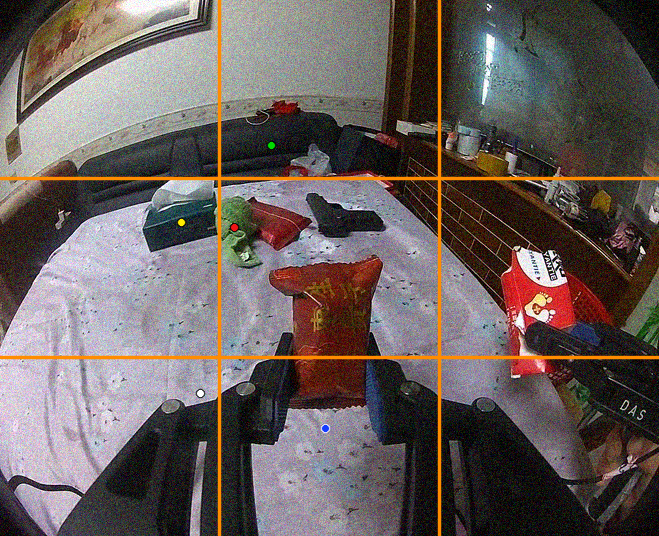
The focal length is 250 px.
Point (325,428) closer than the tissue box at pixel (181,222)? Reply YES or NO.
YES
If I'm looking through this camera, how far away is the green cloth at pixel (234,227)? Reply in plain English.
0.368 m, roughly.
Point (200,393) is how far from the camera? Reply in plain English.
The depth is 0.202 m.
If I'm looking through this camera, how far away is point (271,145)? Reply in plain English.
Roughly 1.242 m.
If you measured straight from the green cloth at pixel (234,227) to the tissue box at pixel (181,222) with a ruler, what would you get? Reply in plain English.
0.106 m
